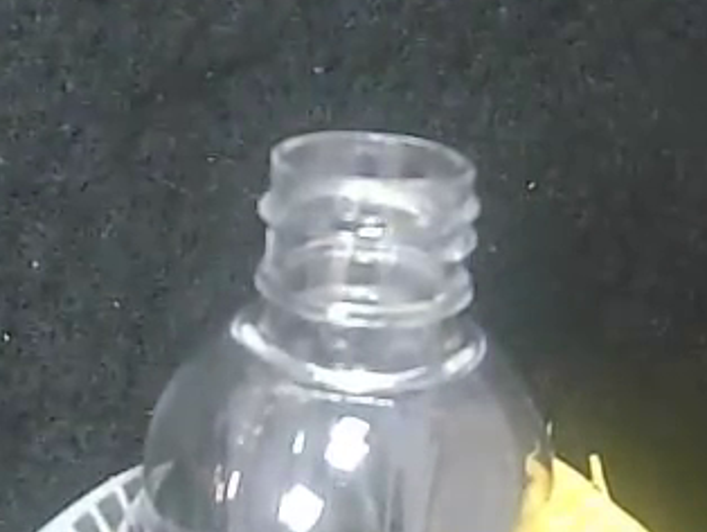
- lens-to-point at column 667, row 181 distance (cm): 18.5
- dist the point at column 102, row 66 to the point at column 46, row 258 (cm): 3.3
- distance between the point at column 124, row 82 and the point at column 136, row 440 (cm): 6.0
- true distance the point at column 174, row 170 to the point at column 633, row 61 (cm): 8.3
